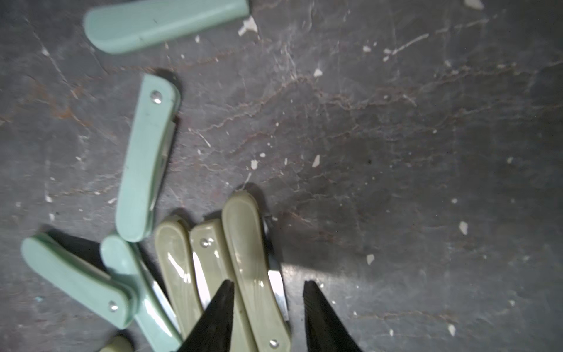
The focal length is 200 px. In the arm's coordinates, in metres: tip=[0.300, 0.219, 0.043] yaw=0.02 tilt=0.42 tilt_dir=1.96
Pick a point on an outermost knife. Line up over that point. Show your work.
Outermost knife: pixel (247, 243)
Where the gripper would land: (279, 261)
Offset right in the image ≈ -0.018 m
Offset up in the image ≈ 0.012 m
Image right, in the arm's axes = (cos(yaw), sin(yaw)) = (cos(0.02), sin(0.02)) = (1.000, 0.020)
Image up, in the arm's axes = (-sin(yaw), cos(yaw)) = (-0.020, 1.000)
Move = offset right × image right + offset up × image up = -0.018 × (1.000, 0.020) + 0.012 × (-0.020, 1.000) = (-0.018, 0.012) m
Target = tip + move = (0.300, 0.219) + (-0.018, 0.012) = (0.282, 0.231) m
Distance to move = √((-0.018)² + 0.012²) = 0.022 m
Lined up before the move (within 0.02 m)? 0.022 ≥ 0.02, so no
